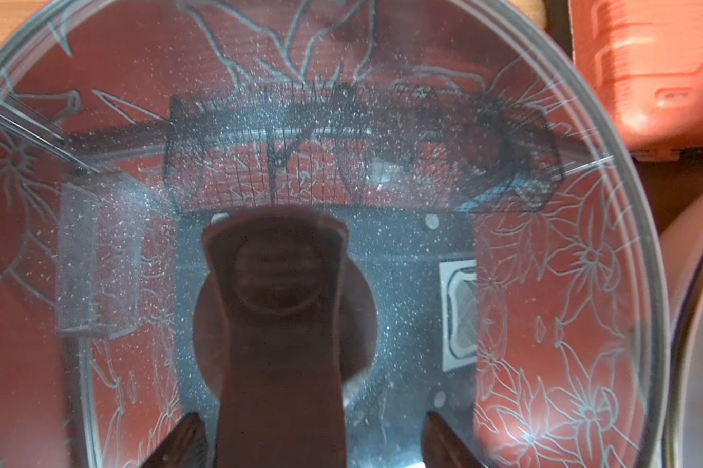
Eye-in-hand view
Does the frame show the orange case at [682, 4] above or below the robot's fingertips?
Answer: above
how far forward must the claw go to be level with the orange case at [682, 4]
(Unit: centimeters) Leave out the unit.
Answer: 15.4
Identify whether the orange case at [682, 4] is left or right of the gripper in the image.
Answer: right
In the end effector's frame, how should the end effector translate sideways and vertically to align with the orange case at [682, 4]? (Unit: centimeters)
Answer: 20.0 to the right / 10.7 up
